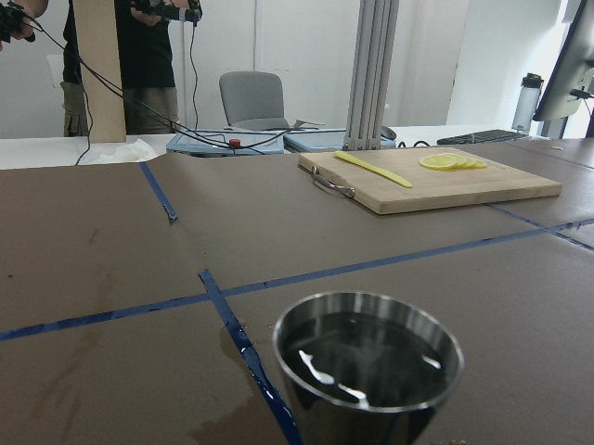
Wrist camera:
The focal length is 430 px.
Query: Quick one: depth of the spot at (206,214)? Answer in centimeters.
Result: 49.0cm
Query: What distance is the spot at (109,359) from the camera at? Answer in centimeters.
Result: 26.6cm
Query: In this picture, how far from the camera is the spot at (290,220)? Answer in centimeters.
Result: 49.2cm
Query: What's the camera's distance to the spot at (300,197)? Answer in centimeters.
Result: 56.8cm
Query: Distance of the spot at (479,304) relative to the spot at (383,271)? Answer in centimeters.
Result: 8.4cm
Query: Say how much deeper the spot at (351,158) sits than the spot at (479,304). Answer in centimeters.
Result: 32.0cm
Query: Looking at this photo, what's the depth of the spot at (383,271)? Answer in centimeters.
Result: 39.4cm
